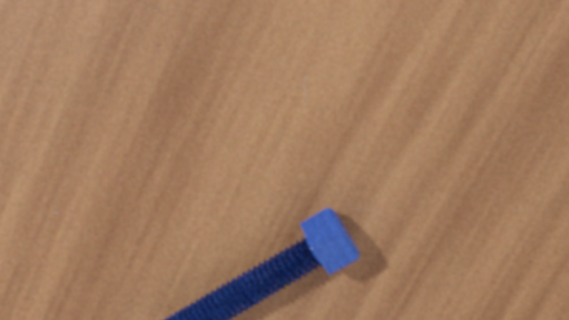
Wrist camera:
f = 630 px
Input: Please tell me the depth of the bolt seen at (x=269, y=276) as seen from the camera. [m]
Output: 0.139 metres
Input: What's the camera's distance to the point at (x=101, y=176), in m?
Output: 0.139 metres
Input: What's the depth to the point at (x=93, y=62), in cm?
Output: 13.2 centimetres
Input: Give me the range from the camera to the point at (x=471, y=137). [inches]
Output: 5.6 inches
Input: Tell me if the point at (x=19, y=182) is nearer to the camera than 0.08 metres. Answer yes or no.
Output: No
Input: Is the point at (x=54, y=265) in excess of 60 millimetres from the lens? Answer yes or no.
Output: Yes
